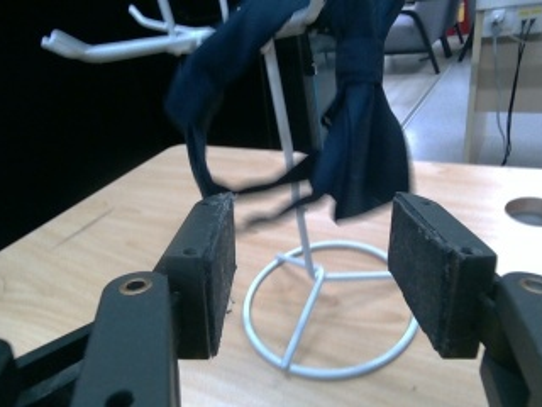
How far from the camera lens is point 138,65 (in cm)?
130.2

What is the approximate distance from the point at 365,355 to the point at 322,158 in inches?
6.28

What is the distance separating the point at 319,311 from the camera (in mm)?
283

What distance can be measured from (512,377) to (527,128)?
2.128 meters

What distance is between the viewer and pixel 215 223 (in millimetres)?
86

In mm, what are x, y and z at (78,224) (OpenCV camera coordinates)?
(-247, 27, 482)

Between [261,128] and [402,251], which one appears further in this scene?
[261,128]

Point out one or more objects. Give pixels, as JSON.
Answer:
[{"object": "hanging tie", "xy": [358, 144]}]

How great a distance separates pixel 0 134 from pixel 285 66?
0.918m

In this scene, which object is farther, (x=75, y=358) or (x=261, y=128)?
(x=261, y=128)

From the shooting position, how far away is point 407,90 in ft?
8.648

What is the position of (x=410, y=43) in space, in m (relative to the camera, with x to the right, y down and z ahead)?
(1.087, -1.244, 2.805)

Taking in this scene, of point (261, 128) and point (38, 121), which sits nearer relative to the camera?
point (38, 121)

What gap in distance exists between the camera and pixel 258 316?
29.1cm

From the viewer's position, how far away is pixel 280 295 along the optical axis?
30.5 cm

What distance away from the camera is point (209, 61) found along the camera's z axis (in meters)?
0.132

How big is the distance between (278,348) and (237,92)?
4.092ft

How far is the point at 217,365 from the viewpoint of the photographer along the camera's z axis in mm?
259
